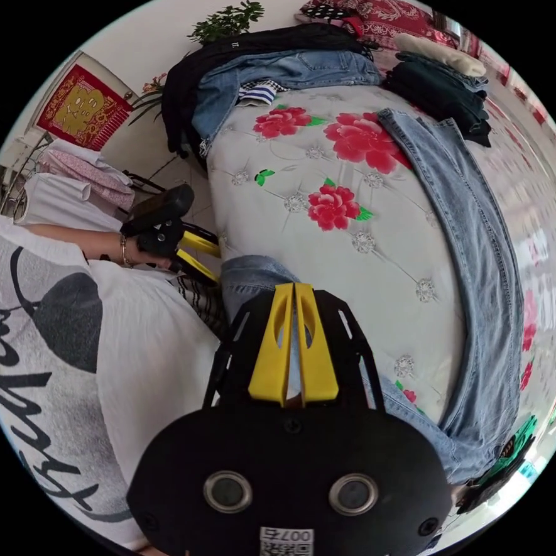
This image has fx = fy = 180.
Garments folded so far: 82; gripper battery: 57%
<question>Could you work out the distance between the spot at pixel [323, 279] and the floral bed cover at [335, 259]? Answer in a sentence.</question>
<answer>The floral bed cover at [335, 259] lies at a distance from the spot at pixel [323, 279] of about 1.4 inches.</answer>
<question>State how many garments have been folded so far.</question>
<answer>So far, 82 garments have been folded.</answer>
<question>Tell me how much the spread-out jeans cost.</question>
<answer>Can't tell from the photo</answer>
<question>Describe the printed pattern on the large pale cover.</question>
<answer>Red flowers with green leaves</answer>
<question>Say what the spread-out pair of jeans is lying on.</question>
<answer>The flowered cover</answer>
